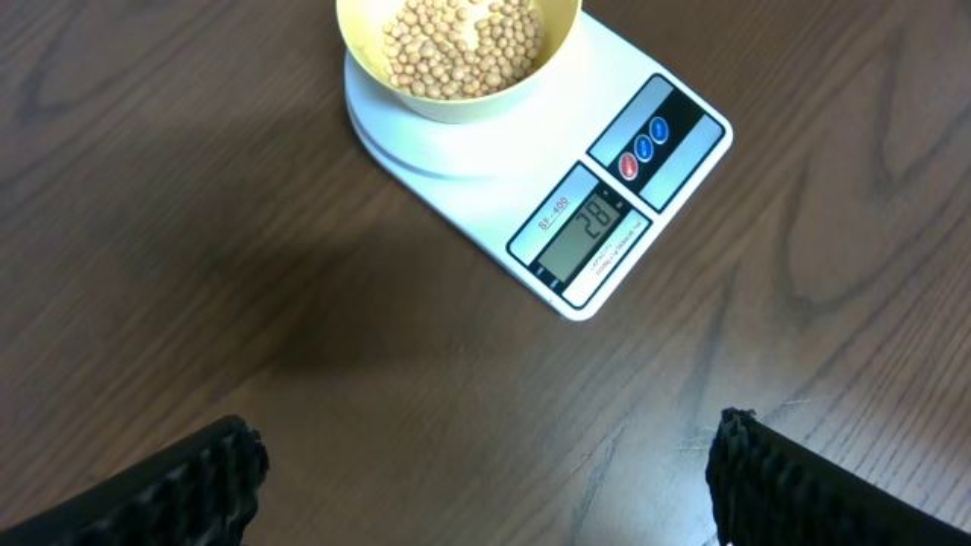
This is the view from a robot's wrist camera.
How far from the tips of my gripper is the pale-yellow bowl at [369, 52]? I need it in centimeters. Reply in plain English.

From the fingertips, the distance to the pale-yellow bowl at [369, 52] comes to 22.4 centimeters.

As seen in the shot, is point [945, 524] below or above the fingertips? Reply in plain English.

Point [945, 524] appears below the fingertips in the shot.

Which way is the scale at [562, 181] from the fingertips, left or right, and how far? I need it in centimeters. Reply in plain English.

Measured sideways from the fingers, the position of the scale at [562, 181] is 4.2 centimeters right.

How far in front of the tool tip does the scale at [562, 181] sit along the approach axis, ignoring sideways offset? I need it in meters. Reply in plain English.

The forward offset of the scale at [562, 181] from the gripper's fingertips along the tool axis is 0.204 meters.

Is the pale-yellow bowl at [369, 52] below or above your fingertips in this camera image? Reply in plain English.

In the camera image, the pale-yellow bowl at [369, 52] is above the fingertips.

